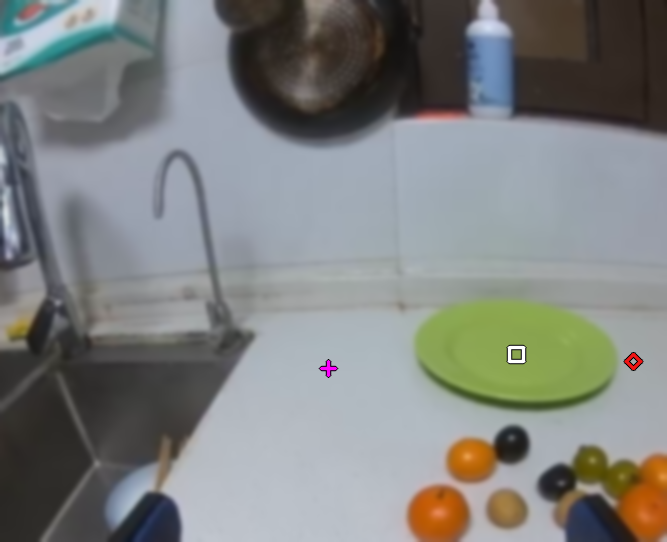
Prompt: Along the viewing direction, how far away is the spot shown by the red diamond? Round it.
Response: roughly 17 inches

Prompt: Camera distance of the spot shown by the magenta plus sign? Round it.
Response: roughly 19 inches

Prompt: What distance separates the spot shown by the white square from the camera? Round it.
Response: roughly 18 inches

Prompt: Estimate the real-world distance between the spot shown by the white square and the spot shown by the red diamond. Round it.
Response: roughly 5 inches

